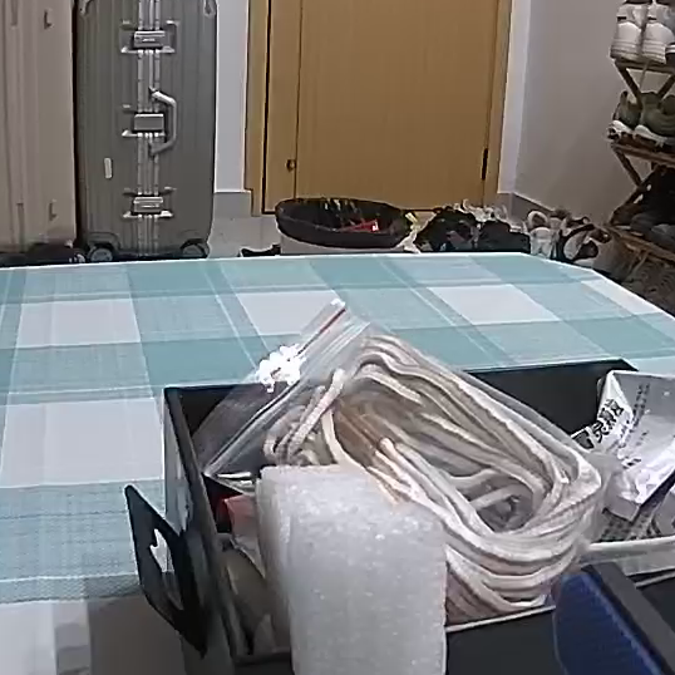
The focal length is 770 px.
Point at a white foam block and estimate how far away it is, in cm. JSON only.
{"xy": [354, 561], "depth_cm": 11.4}
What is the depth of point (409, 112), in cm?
249.3
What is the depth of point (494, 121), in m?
2.56
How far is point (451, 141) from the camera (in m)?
2.57
